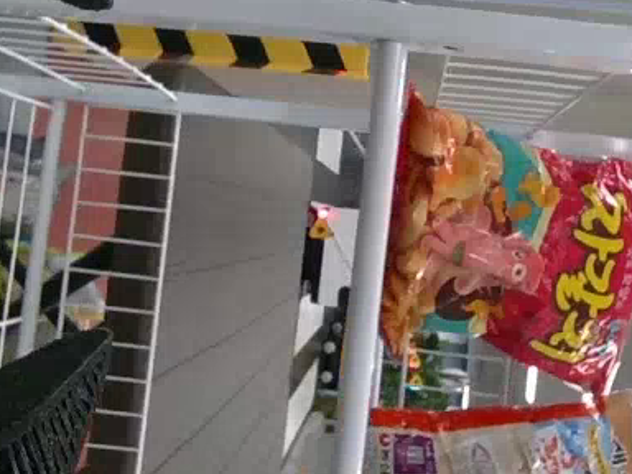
The spot at pixel (x=361, y=63) has a depth from the camera of 1510 millimeters.
Relative to the camera, the spot at pixel (x=328, y=96) sits at a depth of 1716 millimeters.
The spot at pixel (x=334, y=124) has a depth from the camera of 485 millimeters.
